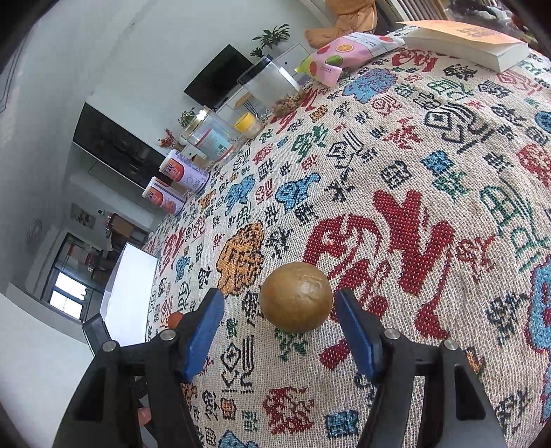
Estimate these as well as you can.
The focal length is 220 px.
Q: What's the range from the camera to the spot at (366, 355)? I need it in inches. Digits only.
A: 2.5
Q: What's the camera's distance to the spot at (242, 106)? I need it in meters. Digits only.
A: 2.359
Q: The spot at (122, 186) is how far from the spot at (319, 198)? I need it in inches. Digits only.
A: 184.1
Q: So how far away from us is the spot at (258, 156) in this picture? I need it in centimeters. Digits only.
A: 36.4
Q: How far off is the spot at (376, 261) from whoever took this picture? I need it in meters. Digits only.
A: 0.134
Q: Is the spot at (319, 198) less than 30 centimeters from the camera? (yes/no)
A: yes
